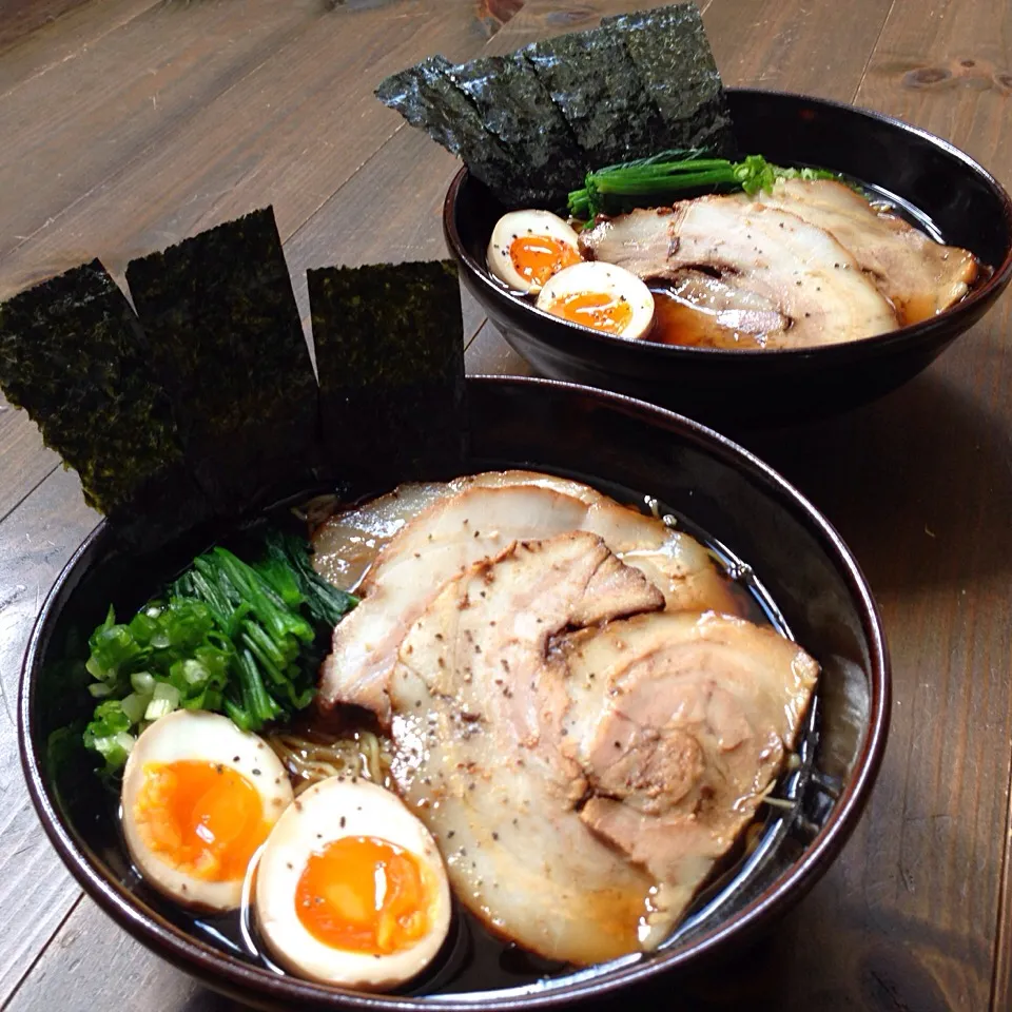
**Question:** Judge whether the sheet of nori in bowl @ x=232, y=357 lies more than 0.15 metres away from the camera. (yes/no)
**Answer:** Yes

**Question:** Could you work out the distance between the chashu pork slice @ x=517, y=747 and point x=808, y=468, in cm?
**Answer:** Roughly 15.0 centimetres in a straight line.

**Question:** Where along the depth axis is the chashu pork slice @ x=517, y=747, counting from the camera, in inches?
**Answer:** It's roughly 13.7 inches from the lens.

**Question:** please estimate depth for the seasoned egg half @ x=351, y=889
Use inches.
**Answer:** Close to 12.7 inches.

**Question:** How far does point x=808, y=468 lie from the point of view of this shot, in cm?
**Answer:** Close to 45.1 centimetres.

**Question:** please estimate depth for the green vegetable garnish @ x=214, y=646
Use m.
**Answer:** I'd estimate 0.357 metres.

